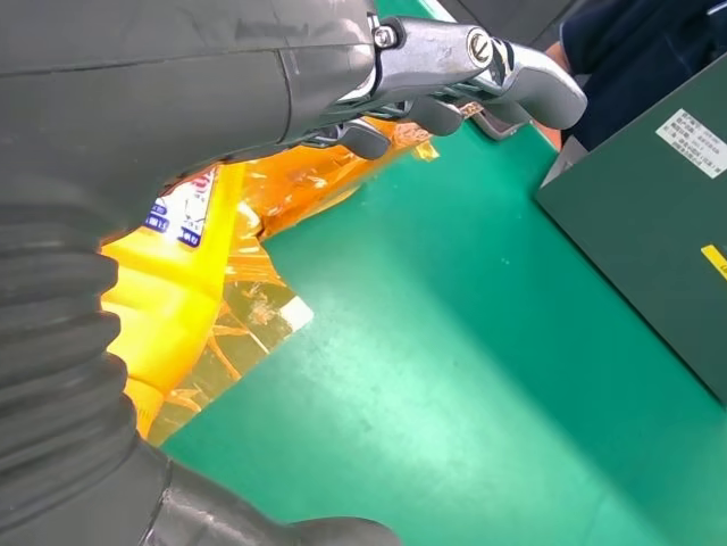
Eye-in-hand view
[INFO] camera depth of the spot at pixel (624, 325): 44.4cm.
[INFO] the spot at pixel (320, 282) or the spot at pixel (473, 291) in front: The spot at pixel (320, 282).
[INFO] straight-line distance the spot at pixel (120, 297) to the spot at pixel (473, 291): 24.3cm.
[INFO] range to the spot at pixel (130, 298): 15.3cm.
